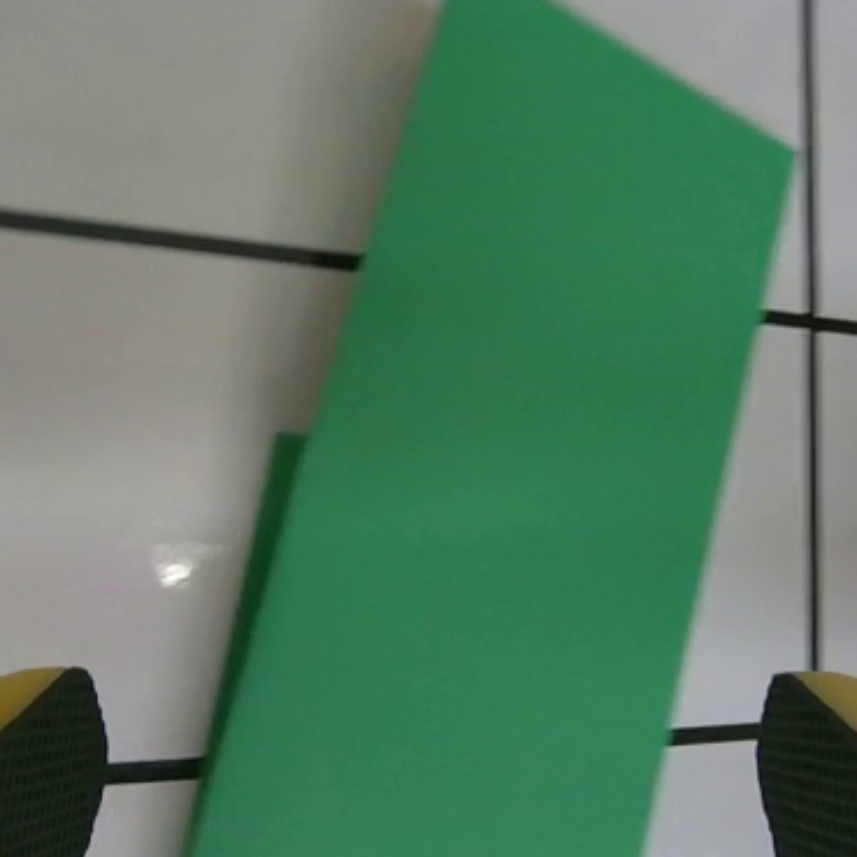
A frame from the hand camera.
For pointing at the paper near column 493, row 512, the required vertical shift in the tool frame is down.
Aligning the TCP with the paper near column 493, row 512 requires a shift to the right.
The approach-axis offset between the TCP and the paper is 10 centimeters.
